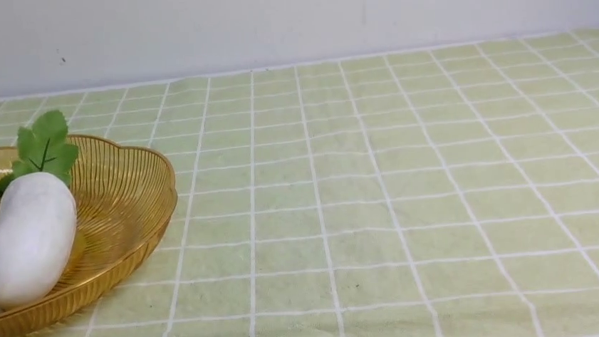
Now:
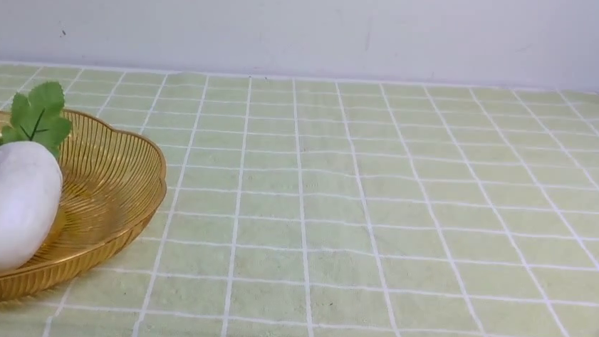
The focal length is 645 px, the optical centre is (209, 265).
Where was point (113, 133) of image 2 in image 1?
[120, 150]
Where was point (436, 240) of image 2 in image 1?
[458, 204]
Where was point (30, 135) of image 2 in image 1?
[40, 165]
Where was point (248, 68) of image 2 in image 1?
[248, 63]
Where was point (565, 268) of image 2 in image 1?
[597, 212]
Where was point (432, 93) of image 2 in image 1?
[437, 56]
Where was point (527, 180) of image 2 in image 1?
[546, 128]
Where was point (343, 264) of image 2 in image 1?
[365, 244]
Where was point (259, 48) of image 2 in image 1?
[255, 41]
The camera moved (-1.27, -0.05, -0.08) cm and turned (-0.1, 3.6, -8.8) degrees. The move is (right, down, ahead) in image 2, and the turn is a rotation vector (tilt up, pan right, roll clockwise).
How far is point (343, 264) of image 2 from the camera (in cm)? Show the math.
Match in image 1: (365, 244)
Lens distortion: small
Corrected for the turn = (365, 244) rotated by (0.1, -3.6, 8.8) degrees = (324, 264)
Disparity in x = 324 - 343 = -19 px
Pixels from centre = 324 - 209 = 115 px
Depth = (focal length * move right - pixels from centre * move ahead) / disparity = (645 * (-1.27) - 115 * (-0.08)) / (-19) = (-819.15 - (-9.2)) / (-19) = -809.95 / (-19) = 42.6 cm
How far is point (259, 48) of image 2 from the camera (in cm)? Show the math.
Match in image 1: (255, 41)
Lens distortion: small
Corrected for the turn = (255, 41) rotated by (0.1, -3.6, 8.8) degrees = (248, 47)
Disparity in x = 248 - 259 = -11 px
Pixels from centre = 248 - 209 = 39 px
Depth = (focal length * move right - pixels from centre * move ahead) / disparity = (645 * (-1.27) - 39 * (-0.08)) / (-11) = (-819.15 - (-3.12)) / (-11) = -816.03 / (-11) = 74.2 cm
